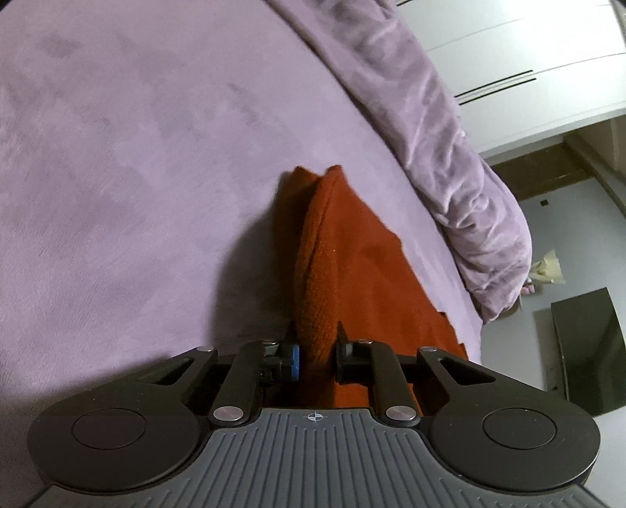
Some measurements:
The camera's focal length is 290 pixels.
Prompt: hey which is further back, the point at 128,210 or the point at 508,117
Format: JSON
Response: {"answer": "point at 508,117"}

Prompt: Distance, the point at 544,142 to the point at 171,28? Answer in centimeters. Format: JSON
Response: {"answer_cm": 442.4}

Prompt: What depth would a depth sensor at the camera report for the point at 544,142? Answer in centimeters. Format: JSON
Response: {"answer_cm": 280.8}

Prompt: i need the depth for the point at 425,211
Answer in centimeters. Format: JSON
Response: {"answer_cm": 55.5}

